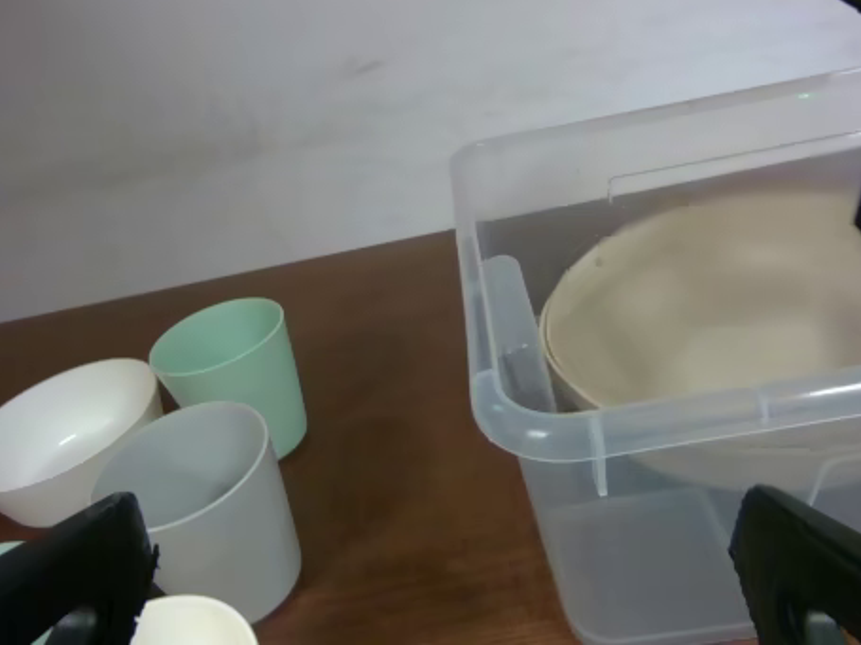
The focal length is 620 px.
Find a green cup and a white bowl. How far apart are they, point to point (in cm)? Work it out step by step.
Green cup: at (250, 373), depth ≈ 32.9 cm
White bowl: at (33, 456), depth ≈ 39.7 cm
Difference in the image plane ≈ 17.7 cm
Depth difference = 39.7 - 32.9 = 6.8 cm
Total distance = √(difference in the image plane² + depth difference²) = √(17.7² + 6.8²) = 19.0 cm
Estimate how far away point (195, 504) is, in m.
0.292
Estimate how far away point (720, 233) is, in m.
0.374
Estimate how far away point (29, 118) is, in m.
0.548
